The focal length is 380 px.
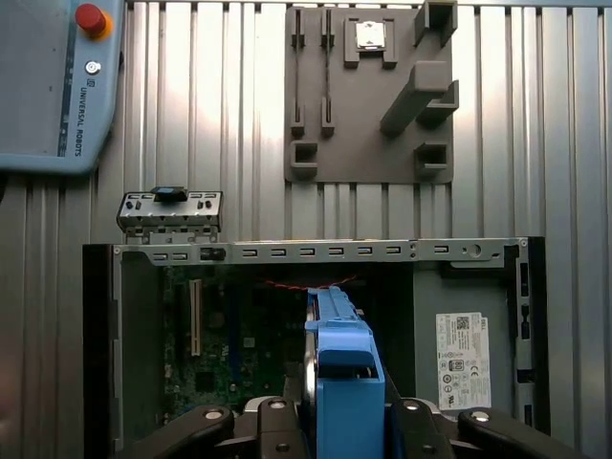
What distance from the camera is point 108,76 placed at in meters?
0.432

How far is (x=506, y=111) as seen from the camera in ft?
1.556

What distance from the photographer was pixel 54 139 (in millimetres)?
432

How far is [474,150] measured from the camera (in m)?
0.471

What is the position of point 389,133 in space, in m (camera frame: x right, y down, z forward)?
(0.103, -0.124, 0.463)

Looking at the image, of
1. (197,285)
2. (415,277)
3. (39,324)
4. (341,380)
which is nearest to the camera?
(341,380)

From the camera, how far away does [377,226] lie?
1.524 feet

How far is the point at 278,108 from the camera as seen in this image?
46.8 centimetres

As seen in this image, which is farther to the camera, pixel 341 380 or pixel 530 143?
pixel 530 143

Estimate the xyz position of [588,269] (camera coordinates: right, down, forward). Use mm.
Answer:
(354, 43, 468)

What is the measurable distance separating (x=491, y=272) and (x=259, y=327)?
25.8 centimetres

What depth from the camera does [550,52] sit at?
479 millimetres

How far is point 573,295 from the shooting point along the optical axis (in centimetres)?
46.7

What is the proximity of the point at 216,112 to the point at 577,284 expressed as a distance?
498 mm

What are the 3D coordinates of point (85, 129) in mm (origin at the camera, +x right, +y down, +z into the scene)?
(-252, -120, 429)

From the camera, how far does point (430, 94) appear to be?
13.06 inches

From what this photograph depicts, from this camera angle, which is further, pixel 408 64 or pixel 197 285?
pixel 408 64

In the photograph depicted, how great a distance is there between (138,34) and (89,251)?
32.4cm

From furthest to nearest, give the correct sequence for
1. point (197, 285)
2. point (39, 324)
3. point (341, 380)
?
point (39, 324) > point (197, 285) > point (341, 380)

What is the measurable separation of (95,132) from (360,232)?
0.331 m

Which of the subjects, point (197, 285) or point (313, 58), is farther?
point (313, 58)

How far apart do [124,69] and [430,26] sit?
384 millimetres

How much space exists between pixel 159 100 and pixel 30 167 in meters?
0.166
